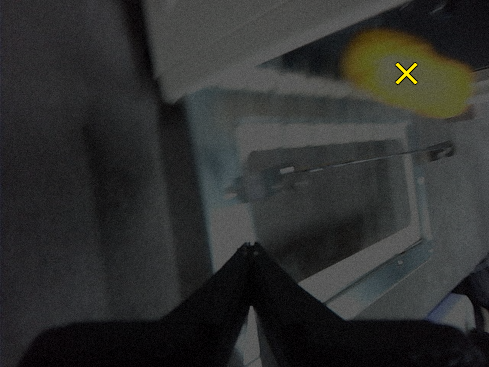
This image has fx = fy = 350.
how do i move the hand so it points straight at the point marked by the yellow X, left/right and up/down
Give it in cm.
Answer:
Right by 10.8 centimetres, up by 5.8 centimetres
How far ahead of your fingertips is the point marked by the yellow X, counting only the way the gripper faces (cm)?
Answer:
14.9 centimetres
